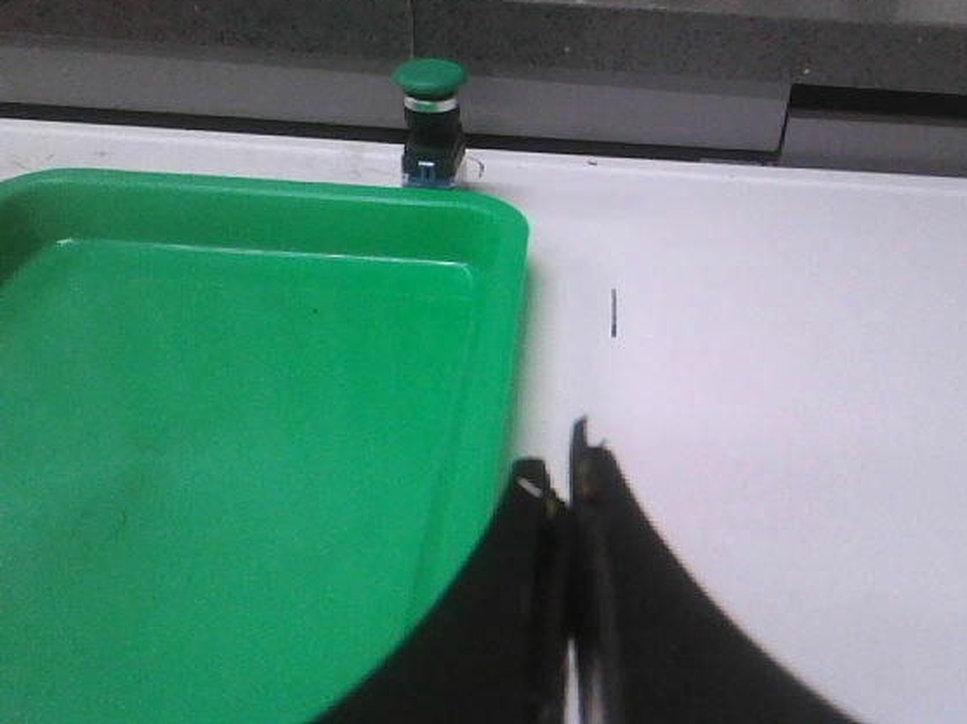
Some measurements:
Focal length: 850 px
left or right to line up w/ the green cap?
left
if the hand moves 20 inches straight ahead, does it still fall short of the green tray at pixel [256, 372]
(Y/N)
N
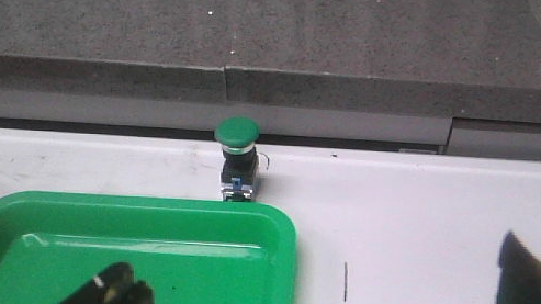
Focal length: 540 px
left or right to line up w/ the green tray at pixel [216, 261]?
left
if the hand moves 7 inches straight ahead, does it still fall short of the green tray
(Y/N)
Y
